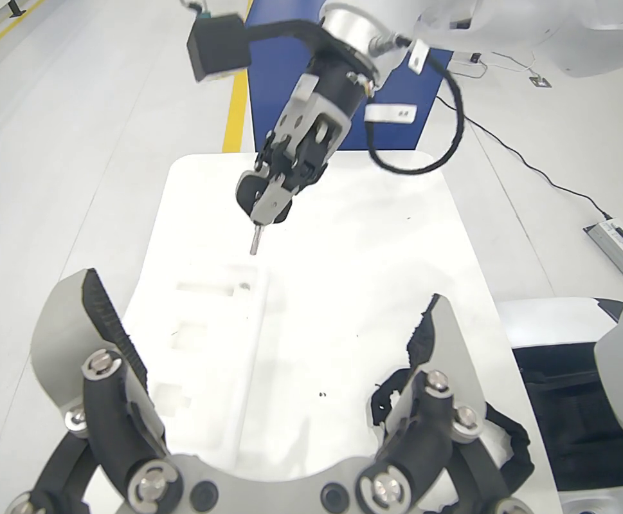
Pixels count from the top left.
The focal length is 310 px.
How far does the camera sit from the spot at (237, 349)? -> 412 mm.
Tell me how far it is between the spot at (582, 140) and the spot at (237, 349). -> 2363 mm.
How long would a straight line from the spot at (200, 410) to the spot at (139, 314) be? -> 173 mm.
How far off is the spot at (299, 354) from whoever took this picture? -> 453 mm.
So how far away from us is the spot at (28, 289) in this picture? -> 1095 mm.
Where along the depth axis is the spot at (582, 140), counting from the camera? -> 1897 mm.
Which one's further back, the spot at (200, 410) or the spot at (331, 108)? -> The spot at (200, 410).
